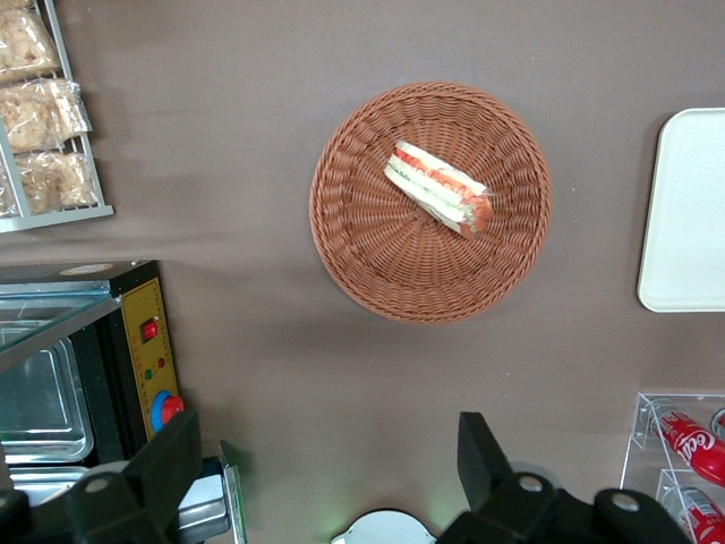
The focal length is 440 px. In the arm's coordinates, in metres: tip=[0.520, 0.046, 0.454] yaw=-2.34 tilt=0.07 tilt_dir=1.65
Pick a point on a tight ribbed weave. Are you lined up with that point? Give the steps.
Tight ribbed weave: pixel (374, 244)
Going straight down, the gripper lands at: (370, 245)
Offset right in the image ≈ 0.005 m
Offset up in the image ≈ 0.002 m
Image right, in the arm's axes = (cos(yaw), sin(yaw)) = (cos(-2.34), sin(-2.34)) = (-0.696, -0.718)
Image up, in the arm's axes = (-sin(yaw), cos(yaw)) = (0.718, -0.696)
Move = offset right · image right + offset up · image up = 0.005 · (-0.696, -0.718) + 0.002 · (0.718, -0.696) = (-0.002, -0.005) m
Goal = tip + move = (0.520, 0.046) + (-0.002, -0.005) = (0.518, 0.041) m
Distance to move = √((-0.002)² + (-0.005)²) = 0.005 m
Lined up (within 0.02 m)? 0.005 < 0.02, so yes
